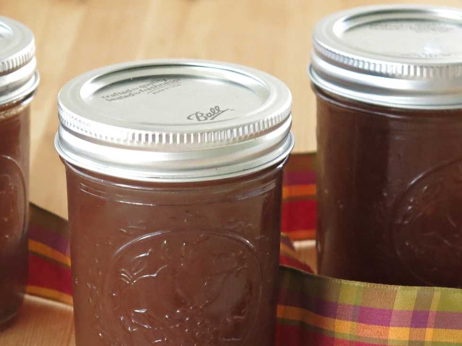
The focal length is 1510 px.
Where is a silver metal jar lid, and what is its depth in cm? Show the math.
Position in the image: (174, 121)
Edge pixels: (60, 121), (291, 119)
Span in the image = √((291 − 60)² + (121 − 119)²) = 231 px
Real span ≈ 7.1 cm
Depth = focal length × real span / span in the image = 1510 × 7.1 / 231 = 46.4 cm
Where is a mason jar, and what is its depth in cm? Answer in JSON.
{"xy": [175, 233], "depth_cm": 46.3}
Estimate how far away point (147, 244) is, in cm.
46.6
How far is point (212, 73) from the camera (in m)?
0.504
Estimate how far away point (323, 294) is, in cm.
51.9
